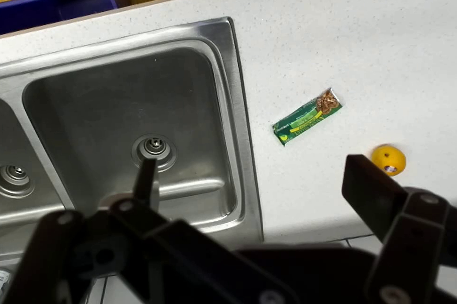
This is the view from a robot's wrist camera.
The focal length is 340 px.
If the arm reached for the image centre instead of the purple bin located at (69, 9), which way would it need to shift to reach the purple bin located at (69, 9), left or right?
1) left 2) right
Answer: 1) left
Bucketing x into two bins where bin 0 is the left half, which does the orange fruit located at (389, 160) fall in, column 0 or column 1?
1) column 1 2) column 0
Answer: 1) column 1
Poking the green snack packet located at (308, 117) so it drifts away from the orange fruit located at (389, 160): right or left side, as the camera sees it?
1) left 2) right
Answer: 2) right
Should the operator aim the camera further right or left to push the green snack packet located at (308, 117) out of the frame sooner?
1) left 2) right
Answer: 1) left
